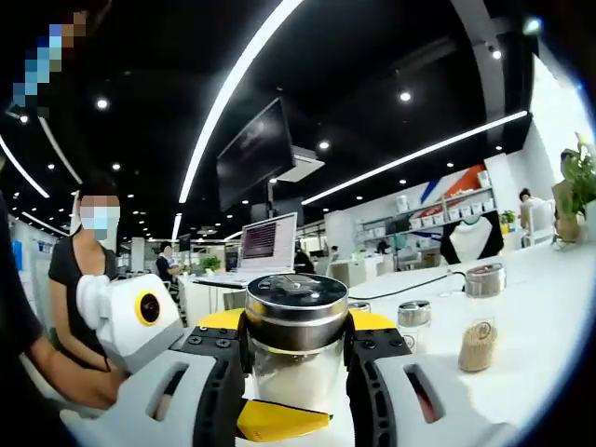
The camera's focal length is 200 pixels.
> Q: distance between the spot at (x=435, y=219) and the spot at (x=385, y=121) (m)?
Around 2.81 m
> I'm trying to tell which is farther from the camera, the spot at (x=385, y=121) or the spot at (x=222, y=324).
The spot at (x=385, y=121)
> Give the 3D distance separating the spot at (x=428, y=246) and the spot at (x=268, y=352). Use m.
Around 5.17 m
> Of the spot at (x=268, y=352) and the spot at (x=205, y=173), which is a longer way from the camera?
The spot at (x=205, y=173)
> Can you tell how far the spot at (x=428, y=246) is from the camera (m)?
Around 4.04 m
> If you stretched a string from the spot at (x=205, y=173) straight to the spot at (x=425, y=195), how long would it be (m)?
Around 5.54 m
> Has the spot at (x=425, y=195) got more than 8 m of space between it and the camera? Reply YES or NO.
NO
